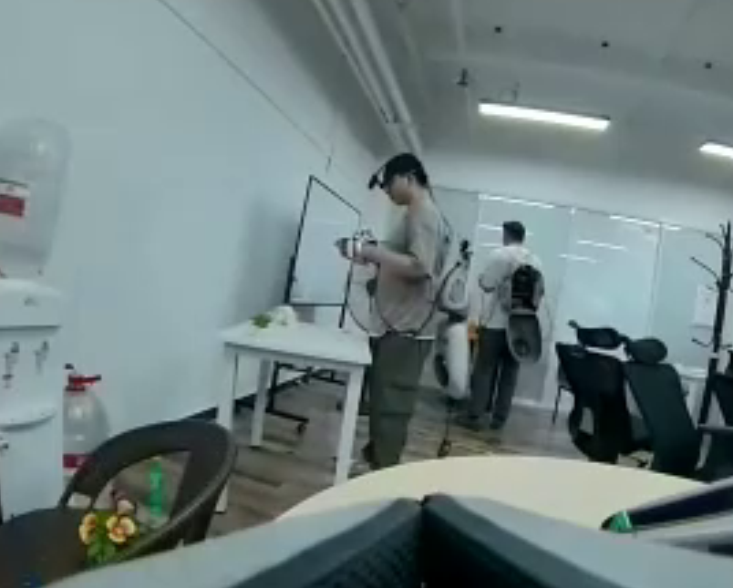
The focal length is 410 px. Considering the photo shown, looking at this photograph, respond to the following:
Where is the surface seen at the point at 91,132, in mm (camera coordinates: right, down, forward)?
(-1099, -634, 1464)

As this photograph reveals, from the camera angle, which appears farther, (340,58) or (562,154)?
(562,154)

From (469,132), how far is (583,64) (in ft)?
5.276

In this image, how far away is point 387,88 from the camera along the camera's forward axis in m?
3.414

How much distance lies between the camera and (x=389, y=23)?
3495mm

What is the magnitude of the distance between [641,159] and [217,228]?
14.861 feet

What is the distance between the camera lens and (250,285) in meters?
2.829

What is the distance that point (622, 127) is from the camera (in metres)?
4.121

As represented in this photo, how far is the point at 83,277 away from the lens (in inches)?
61.34

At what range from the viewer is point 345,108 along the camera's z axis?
12.464ft

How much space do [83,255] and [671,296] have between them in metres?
5.150

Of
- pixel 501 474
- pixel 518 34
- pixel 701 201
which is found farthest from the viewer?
pixel 701 201

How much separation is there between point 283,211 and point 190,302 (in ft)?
3.622

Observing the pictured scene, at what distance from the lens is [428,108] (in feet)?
15.745

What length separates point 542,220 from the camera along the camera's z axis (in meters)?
4.369

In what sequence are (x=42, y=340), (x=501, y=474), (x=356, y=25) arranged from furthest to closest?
(x=356, y=25) > (x=42, y=340) > (x=501, y=474)

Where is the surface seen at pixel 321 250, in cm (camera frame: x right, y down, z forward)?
(-34.2, -33.0, 311.6)

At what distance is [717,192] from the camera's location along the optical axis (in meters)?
3.758

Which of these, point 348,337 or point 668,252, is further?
point 668,252

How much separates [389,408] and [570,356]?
1092 mm

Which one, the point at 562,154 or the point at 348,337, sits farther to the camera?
the point at 562,154

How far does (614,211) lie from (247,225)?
12.756ft

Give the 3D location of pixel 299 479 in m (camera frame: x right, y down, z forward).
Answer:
(-0.370, 0.980, 2.078)
